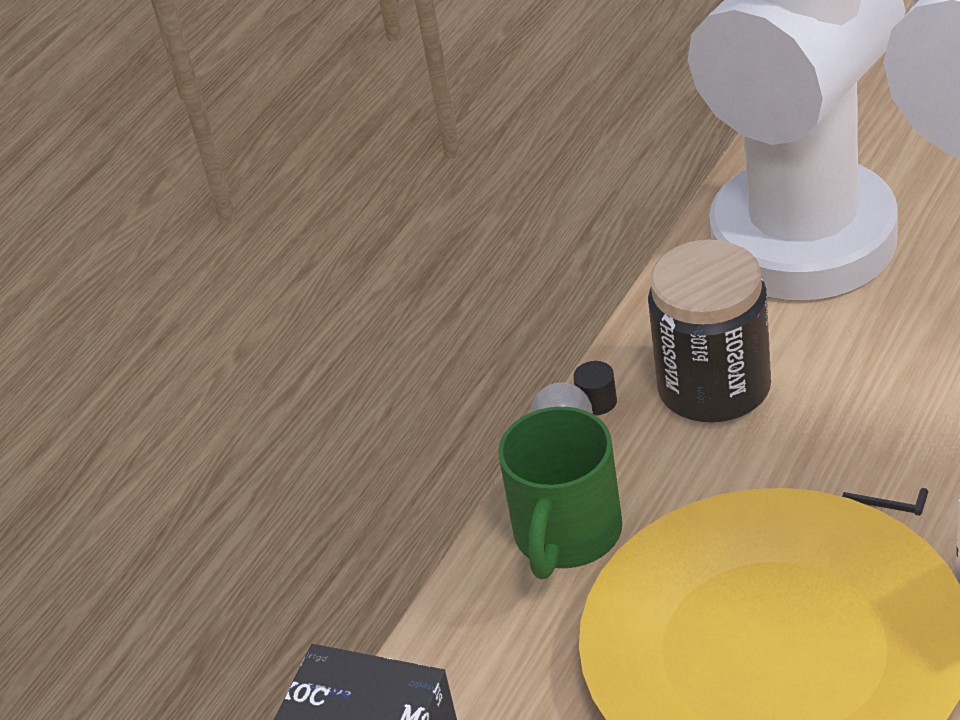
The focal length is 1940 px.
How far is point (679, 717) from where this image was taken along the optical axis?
115.2cm

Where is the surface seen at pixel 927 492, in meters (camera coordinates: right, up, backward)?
(0.291, -0.086, -1.260)

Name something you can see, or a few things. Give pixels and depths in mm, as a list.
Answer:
- mug (565, 509): 1222 mm
- hex key (892, 504): 1255 mm

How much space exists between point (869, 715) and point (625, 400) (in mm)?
319

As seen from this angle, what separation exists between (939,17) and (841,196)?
361mm

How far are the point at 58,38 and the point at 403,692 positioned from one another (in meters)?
2.857

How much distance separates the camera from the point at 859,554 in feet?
4.005

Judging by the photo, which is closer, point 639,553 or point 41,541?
point 639,553

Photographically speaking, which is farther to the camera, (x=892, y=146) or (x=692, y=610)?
(x=892, y=146)

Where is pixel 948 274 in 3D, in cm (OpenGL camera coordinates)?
(34.2, 6.2, -141.5)

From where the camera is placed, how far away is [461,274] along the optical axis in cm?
293.2

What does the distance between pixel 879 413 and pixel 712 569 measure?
0.181 metres

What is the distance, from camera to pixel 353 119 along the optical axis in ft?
10.729

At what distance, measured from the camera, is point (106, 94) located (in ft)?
11.261

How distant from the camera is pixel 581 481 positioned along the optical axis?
1.209 meters

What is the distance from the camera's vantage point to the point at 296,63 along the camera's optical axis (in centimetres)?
342.0

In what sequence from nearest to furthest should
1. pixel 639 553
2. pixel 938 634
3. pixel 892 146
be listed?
pixel 938 634 < pixel 639 553 < pixel 892 146

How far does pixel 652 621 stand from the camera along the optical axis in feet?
3.966
